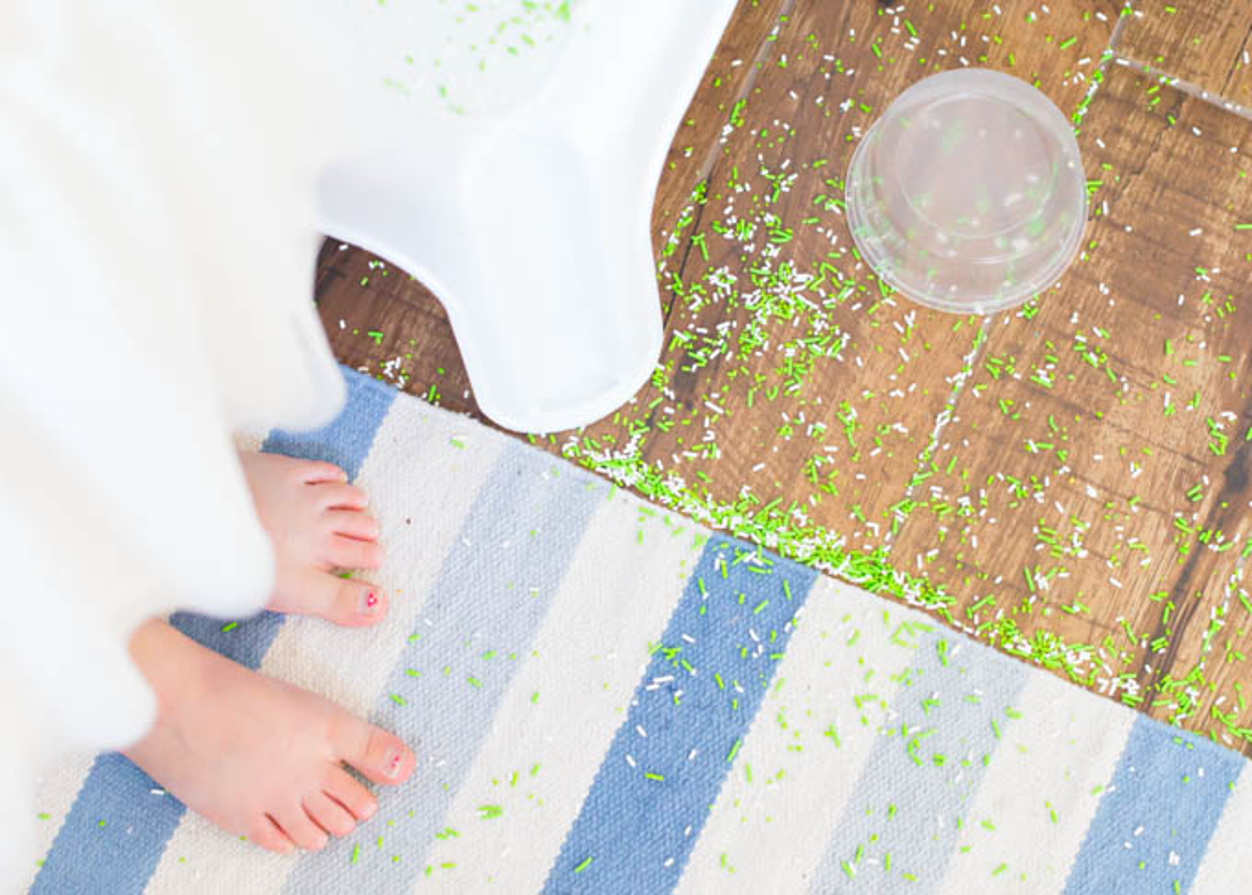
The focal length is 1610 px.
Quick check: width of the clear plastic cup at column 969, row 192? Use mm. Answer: approximately 115 millimeters
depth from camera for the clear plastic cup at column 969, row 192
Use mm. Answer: approximately 762 millimeters
